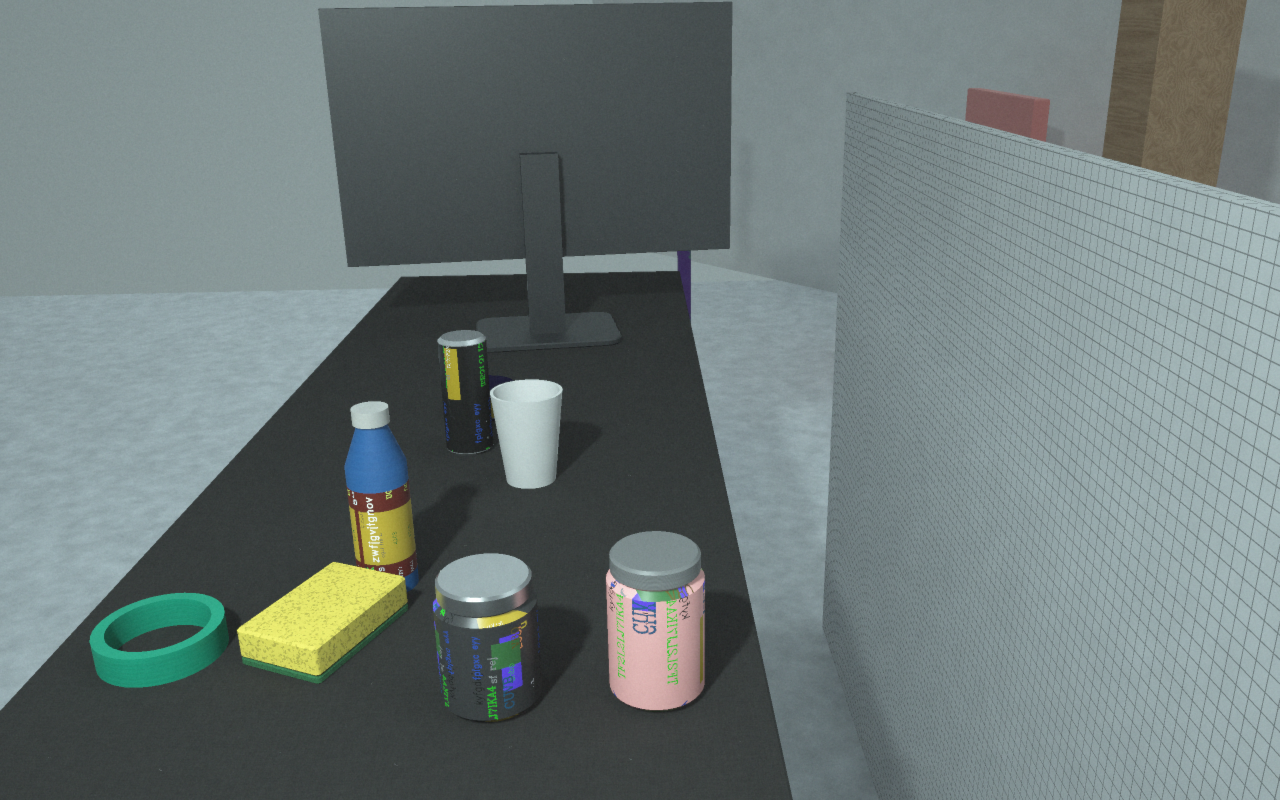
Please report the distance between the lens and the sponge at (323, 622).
78.3 cm

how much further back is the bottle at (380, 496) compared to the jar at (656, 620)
15.5 cm

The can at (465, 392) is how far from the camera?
113.9 cm

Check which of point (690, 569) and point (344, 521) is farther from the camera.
point (344, 521)

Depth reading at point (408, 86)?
147.9 cm

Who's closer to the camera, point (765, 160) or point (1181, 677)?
point (1181, 677)

